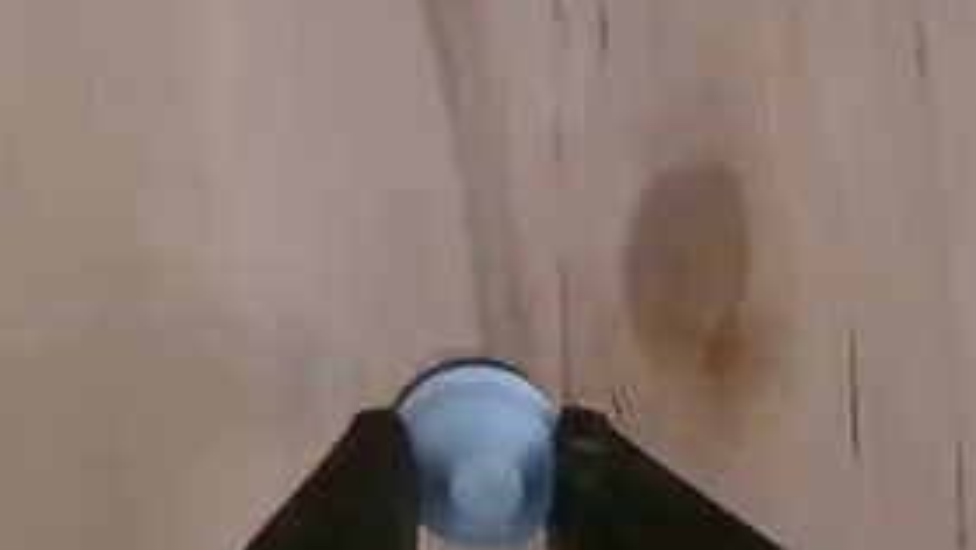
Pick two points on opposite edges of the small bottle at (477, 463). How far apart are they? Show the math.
True size ~ 1.8 cm
Edge pixels: (477, 359), (477, 548)
Apparent size = 548 - 359 = 189 px
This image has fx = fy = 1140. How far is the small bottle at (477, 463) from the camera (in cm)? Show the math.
Distance = focal length * true size / apparent size = 1140 * 1.8 / 189 = 10.9 cm
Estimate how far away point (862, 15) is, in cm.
15.6
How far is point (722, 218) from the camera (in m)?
0.158
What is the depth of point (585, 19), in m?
0.163
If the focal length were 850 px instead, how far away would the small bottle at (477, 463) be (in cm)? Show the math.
Distance = focal length * true size / apparent size = 850 * 1.8 / 189 = 8.1 cm
